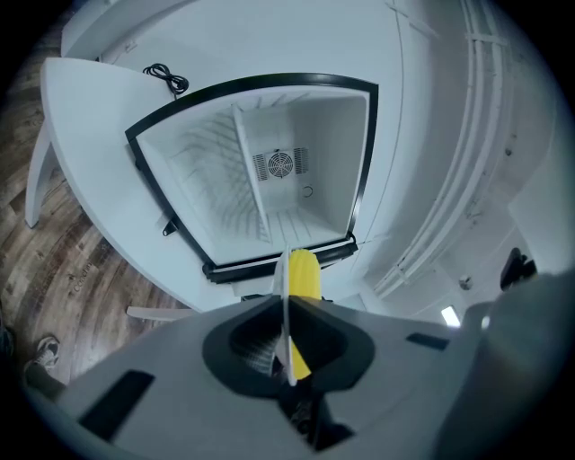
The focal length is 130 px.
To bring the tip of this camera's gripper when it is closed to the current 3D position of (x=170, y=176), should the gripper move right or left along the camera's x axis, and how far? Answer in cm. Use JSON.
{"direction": "left", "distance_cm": 25.8}

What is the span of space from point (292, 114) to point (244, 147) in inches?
8.73

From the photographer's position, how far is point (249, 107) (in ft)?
0.782

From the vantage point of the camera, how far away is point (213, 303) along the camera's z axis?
1.230ft

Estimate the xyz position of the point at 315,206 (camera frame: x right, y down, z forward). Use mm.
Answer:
(107, -97, 525)

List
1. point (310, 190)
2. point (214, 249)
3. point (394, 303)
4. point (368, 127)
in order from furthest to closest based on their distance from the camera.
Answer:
point (394, 303), point (310, 190), point (214, 249), point (368, 127)

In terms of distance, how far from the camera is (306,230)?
0.442 metres

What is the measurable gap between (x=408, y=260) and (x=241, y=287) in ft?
7.659

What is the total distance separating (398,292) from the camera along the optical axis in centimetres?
226.4

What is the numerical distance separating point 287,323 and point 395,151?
150.0 cm

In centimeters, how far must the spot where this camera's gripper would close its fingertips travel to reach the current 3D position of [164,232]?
29.8

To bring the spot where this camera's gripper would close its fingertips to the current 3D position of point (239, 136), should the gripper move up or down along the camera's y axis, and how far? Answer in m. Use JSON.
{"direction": "up", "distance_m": 0.227}

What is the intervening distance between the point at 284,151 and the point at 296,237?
279mm

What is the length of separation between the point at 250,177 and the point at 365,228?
1.698 m

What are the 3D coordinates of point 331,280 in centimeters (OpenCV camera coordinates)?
(85.6, 99.4, 252.1)

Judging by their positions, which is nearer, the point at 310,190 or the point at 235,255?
the point at 235,255

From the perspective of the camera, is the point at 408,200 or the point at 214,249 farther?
the point at 408,200

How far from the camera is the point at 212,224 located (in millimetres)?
396

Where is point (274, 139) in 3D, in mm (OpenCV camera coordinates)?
(-43, -276, 365)

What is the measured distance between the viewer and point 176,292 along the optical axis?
0.239m

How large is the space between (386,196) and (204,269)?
5.587 feet

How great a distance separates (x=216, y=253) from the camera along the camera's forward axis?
377mm

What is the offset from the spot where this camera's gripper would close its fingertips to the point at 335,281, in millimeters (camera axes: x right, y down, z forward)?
(952, 995, 2488)

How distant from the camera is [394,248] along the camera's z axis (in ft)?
7.101

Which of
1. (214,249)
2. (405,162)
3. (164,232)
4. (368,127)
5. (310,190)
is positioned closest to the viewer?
(368,127)

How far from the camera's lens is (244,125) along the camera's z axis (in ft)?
1.040

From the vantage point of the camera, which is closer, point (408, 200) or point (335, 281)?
point (408, 200)
